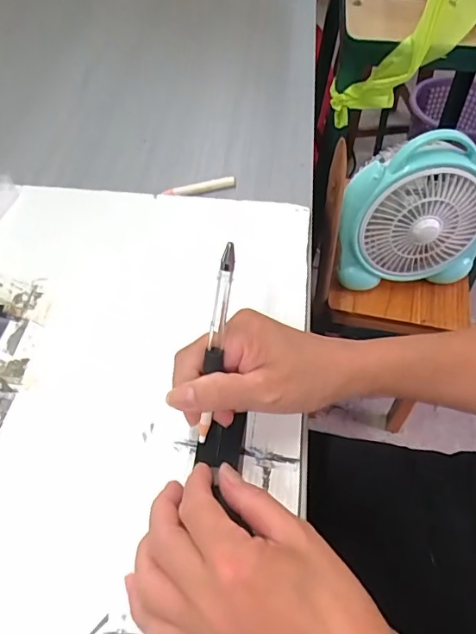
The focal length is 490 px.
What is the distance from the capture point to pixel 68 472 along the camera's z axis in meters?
0.33

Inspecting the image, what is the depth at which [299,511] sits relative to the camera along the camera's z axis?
12.63 inches

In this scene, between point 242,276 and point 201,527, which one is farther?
point 242,276

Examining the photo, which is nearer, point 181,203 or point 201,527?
point 201,527

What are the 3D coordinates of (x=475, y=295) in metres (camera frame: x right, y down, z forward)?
(0.639, -0.059, 1.322)

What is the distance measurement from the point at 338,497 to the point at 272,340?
0.859 feet

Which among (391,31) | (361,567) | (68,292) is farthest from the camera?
(391,31)

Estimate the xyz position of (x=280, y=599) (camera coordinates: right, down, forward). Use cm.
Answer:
(2.0, 13.3, 23.2)

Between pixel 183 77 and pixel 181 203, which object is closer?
pixel 181 203

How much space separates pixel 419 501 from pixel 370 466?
54 mm

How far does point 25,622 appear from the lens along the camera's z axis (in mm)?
285

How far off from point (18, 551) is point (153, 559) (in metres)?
0.10

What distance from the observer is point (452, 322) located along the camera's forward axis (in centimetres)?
79.3

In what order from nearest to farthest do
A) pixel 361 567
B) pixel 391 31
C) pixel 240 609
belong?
pixel 240 609 < pixel 361 567 < pixel 391 31

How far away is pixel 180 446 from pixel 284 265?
0.768 feet

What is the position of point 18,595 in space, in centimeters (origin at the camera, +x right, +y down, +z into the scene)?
(-13.1, 16.6, 29.2)

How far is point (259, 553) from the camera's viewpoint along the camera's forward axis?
0.24 metres

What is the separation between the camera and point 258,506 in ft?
0.91

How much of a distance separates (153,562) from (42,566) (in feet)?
0.28

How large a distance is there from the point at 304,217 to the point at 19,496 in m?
0.33

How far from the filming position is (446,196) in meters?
0.68

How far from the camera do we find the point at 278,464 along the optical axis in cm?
33.4

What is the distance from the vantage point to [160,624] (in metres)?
0.26
